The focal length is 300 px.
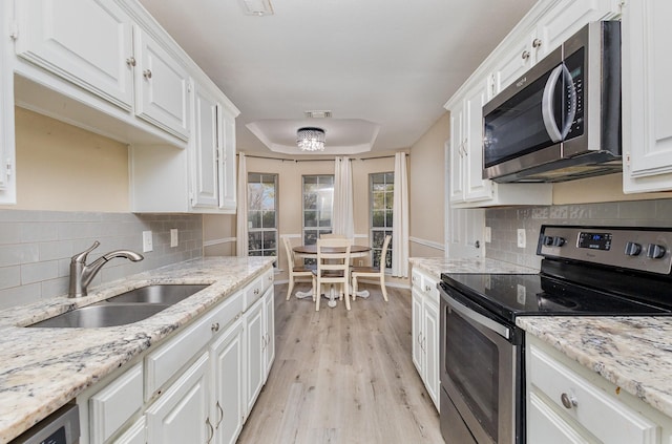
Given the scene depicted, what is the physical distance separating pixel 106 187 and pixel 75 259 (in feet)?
1.74

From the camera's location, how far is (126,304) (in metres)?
1.24

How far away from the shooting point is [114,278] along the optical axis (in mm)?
1557

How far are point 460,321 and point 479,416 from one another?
37cm

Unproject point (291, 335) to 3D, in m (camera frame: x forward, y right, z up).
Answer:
(3.08, -0.45, -1.15)

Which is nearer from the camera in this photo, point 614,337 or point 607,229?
point 614,337

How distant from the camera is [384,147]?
4852 mm

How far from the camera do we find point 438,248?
145 inches

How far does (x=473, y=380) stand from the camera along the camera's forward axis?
4.23 ft

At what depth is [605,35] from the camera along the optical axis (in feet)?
3.23

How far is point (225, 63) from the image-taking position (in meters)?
2.21

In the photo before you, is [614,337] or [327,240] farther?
[327,240]

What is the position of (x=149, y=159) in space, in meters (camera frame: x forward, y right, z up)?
(1.77, -1.09, 0.37)

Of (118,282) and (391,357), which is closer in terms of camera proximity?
(118,282)

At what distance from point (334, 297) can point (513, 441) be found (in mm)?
3319

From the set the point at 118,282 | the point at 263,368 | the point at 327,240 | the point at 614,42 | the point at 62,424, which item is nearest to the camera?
the point at 62,424

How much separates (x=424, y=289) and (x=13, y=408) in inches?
74.5

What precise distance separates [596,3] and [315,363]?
2645 mm

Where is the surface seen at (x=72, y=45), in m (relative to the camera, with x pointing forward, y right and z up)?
(0.98, -0.85, 0.57)

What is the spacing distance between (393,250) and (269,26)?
3.86 meters

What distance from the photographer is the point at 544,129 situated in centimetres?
122

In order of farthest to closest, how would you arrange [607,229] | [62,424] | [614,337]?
[607,229]
[614,337]
[62,424]

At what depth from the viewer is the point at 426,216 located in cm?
413
